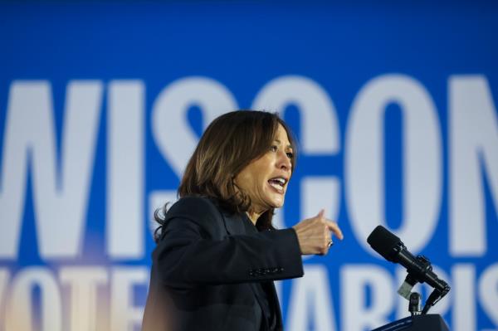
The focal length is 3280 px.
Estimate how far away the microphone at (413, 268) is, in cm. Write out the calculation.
Opposite edges: (374, 228), (435, 303)
Actual size across the view ≈ 19.2 cm
Size in pixels = sqrt((435 - 374)^2 + (303 - 228)^2) = 97 px
Distance = focal length * actual size / size in pixels = 3280 * 19.2 / 97 = 649.2 cm
